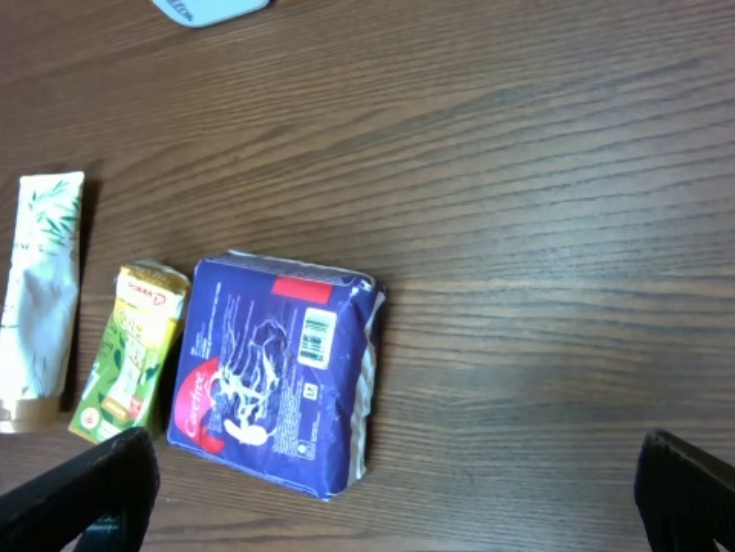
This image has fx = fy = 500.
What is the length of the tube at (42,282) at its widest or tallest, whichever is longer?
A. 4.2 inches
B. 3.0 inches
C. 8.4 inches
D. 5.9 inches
C.

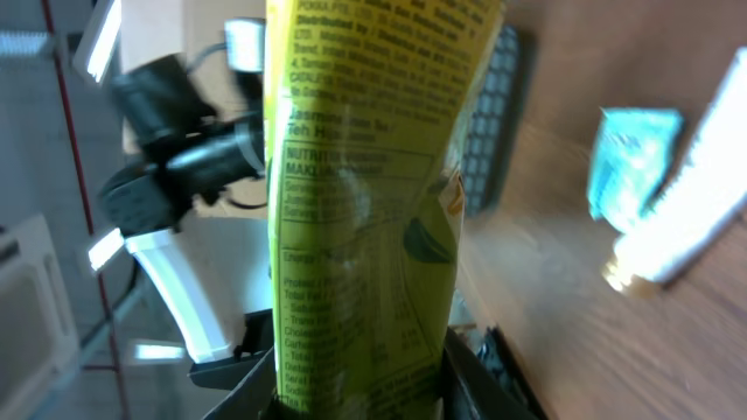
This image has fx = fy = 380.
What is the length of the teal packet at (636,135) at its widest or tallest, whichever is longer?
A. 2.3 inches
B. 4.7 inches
B.

